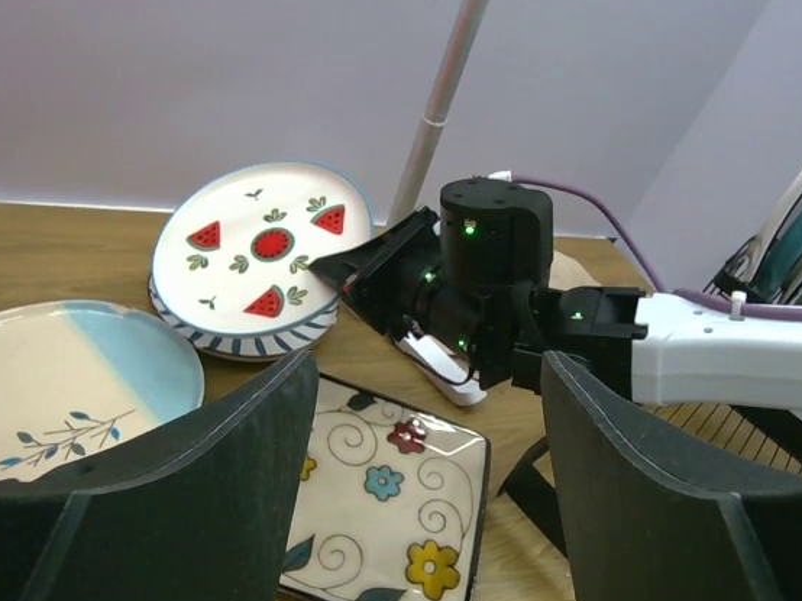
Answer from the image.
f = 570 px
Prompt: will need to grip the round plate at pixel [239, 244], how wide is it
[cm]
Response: 20.2 cm.

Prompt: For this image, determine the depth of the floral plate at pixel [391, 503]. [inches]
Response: 19.8 in.

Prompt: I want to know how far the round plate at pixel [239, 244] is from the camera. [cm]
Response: 53.5 cm.

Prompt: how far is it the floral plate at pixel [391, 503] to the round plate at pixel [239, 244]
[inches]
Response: 10.9 in.

